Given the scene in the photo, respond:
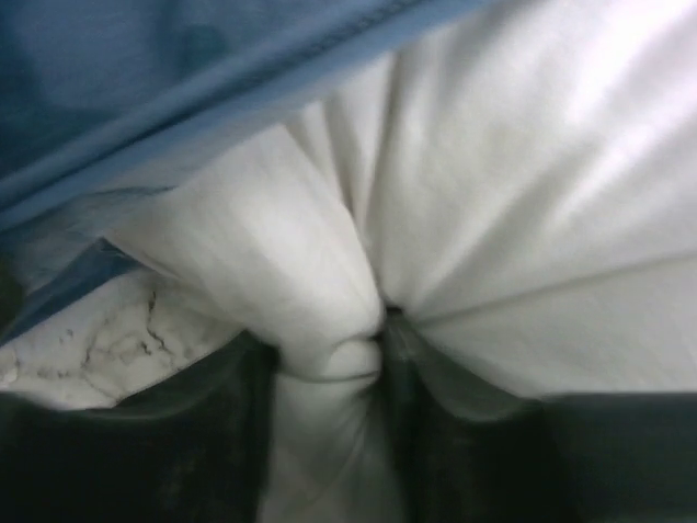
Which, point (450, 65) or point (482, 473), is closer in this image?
point (482, 473)

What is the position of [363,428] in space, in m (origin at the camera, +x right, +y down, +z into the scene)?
(0.004, 0.047, 0.121)

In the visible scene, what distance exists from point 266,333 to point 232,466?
3.8cm

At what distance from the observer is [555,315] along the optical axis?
0.405ft

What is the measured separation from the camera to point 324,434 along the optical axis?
0.393 feet

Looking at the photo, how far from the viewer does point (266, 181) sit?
0.334 ft

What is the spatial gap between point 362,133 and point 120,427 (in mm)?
84

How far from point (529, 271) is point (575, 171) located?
0.03m

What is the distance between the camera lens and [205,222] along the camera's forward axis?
0.325 feet

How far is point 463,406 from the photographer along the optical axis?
0.07 meters

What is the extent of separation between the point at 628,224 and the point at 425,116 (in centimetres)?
6.6

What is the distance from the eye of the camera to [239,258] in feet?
0.34

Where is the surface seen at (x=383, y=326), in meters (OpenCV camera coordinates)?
(0.010, 0.019, 0.125)

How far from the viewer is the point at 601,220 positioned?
11.8cm

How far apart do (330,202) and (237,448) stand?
6.1 cm

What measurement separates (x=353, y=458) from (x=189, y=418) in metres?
0.07

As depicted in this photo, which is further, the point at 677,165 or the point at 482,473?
the point at 677,165

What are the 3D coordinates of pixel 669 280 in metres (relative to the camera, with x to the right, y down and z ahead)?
(0.093, 0.005, 0.123)

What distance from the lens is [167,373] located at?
0.20m

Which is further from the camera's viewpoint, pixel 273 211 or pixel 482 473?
pixel 273 211

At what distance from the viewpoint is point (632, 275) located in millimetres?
125
